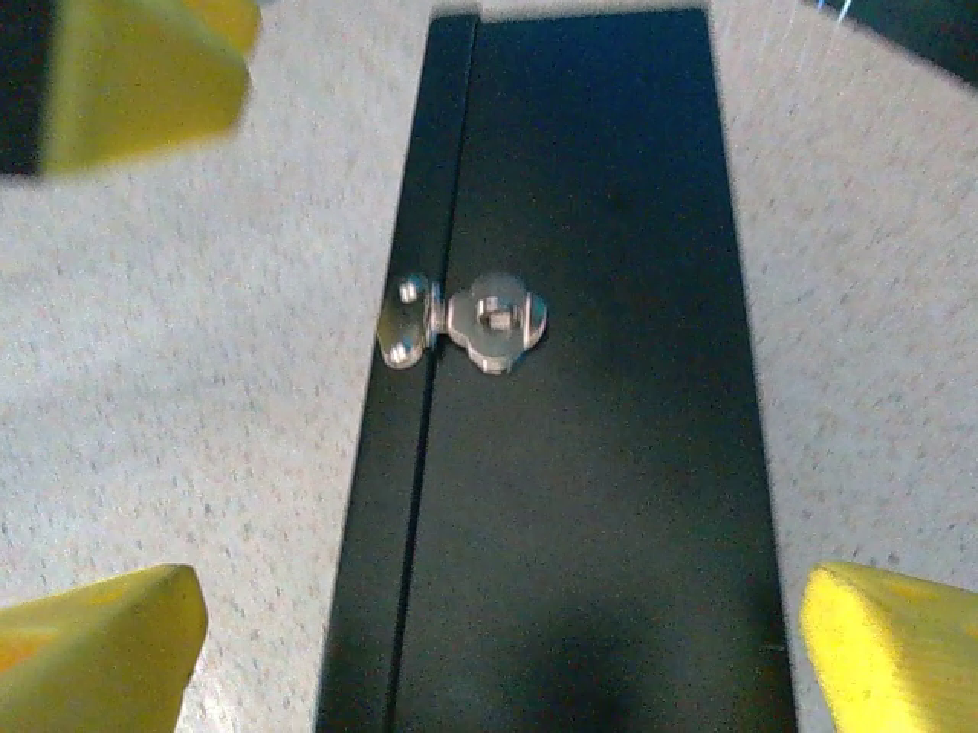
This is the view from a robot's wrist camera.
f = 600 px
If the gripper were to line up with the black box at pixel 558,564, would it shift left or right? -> Right.
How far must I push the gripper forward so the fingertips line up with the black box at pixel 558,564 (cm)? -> 2 centimetres.
